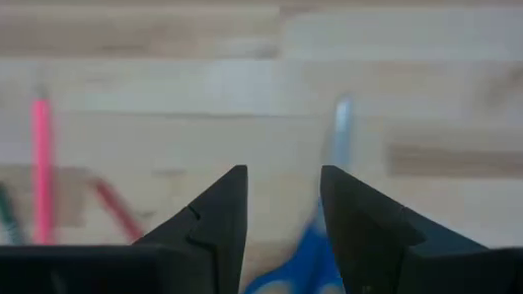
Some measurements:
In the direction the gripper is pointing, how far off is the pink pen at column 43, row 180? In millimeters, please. 127 millimeters
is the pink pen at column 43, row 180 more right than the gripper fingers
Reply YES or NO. NO
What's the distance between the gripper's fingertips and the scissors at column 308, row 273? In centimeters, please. 14.9 centimeters
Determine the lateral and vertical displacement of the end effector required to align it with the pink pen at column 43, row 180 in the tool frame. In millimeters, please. 176 millimeters to the left, 78 millimeters down
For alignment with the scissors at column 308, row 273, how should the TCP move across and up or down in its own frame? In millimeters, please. 27 millimeters to the right, 123 millimeters down
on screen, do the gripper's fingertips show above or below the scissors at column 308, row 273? above
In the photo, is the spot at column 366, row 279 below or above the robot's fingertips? below
